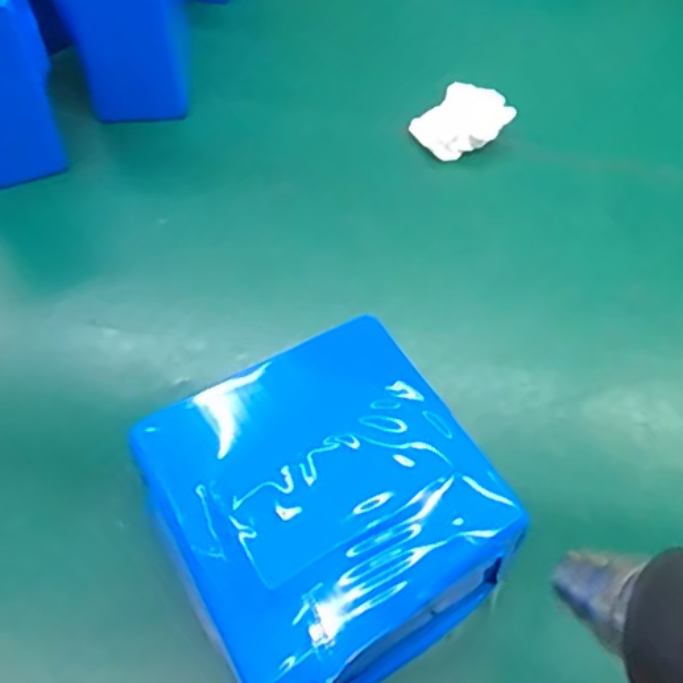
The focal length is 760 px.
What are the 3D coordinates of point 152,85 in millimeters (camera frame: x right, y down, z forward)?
(-152, -211, 627)

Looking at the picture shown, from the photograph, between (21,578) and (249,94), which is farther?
(249,94)

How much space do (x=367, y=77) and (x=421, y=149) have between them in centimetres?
12.1

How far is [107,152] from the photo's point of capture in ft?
2.07

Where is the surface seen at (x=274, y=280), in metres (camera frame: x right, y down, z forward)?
(-0.046, -0.046, 0.558)

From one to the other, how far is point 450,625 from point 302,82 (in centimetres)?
48.0

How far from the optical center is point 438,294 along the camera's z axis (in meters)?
0.55

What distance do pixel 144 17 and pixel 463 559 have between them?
46.6 cm

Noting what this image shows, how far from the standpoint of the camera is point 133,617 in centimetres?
41.9

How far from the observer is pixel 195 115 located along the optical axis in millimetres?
657

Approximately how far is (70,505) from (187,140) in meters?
0.32

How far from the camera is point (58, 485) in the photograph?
0.46 m

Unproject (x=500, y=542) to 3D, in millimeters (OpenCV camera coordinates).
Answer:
(76, 93, 361)

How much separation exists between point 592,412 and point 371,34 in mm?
471

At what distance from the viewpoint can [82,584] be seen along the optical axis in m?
0.43

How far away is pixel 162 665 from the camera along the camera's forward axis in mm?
406

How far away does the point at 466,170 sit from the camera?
0.62 meters

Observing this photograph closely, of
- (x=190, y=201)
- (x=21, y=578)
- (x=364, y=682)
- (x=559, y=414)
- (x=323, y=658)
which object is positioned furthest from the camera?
(x=190, y=201)

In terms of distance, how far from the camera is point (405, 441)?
0.38 meters

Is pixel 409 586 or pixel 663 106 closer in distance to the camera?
pixel 409 586

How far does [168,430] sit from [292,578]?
0.308ft

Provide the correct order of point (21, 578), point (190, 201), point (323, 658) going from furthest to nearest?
point (190, 201)
point (21, 578)
point (323, 658)

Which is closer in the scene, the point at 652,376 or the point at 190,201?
the point at 652,376
